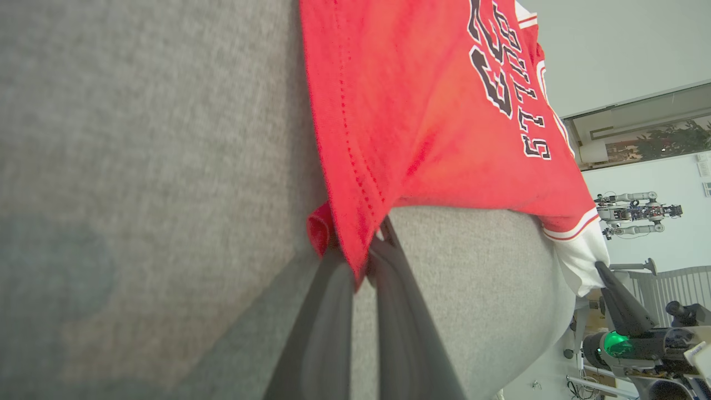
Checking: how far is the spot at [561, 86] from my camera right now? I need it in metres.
0.933
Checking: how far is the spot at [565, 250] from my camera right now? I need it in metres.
0.322
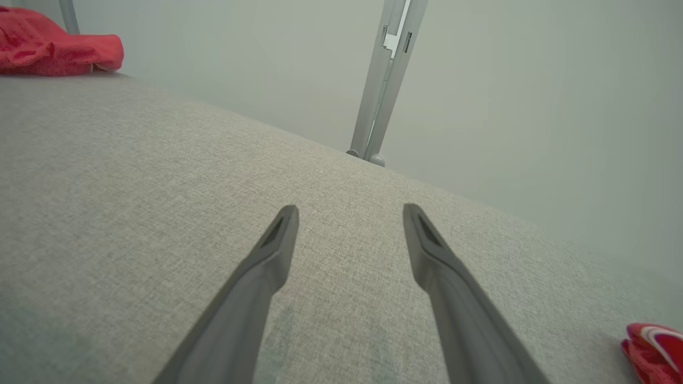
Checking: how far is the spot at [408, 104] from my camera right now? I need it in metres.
0.564
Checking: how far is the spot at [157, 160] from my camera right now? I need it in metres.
0.218
